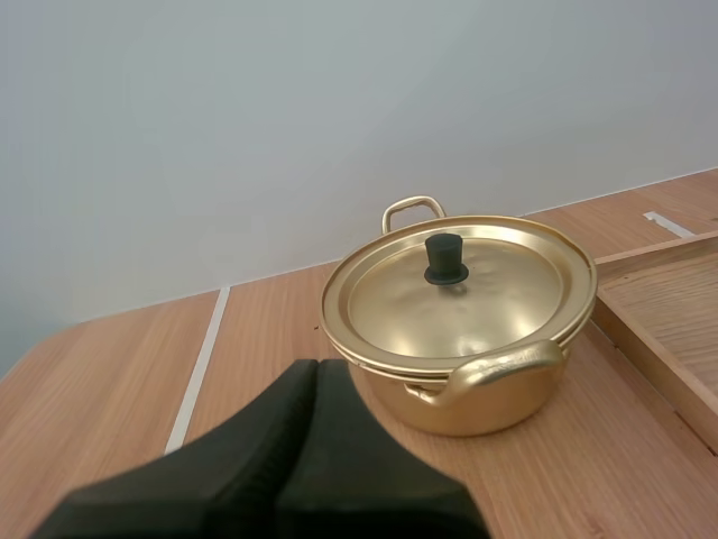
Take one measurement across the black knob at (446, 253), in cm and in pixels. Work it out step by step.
Actual size ≈ 3.1 cm
Edge pixels: (446, 234), (446, 284)
Size in pixels = 284 - 234 = 50 px
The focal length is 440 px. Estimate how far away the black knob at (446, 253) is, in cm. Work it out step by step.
Depth = focal length × actual size / size in pixels = 440 × 3.1 / 50 = 27.3 cm
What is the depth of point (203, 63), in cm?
37.5
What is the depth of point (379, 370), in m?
0.23
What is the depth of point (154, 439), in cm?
31.6
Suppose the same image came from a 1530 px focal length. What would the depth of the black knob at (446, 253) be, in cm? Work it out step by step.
Depth = focal length × actual size / size in pixels = 1530 × 3.1 / 50 = 94.9 cm
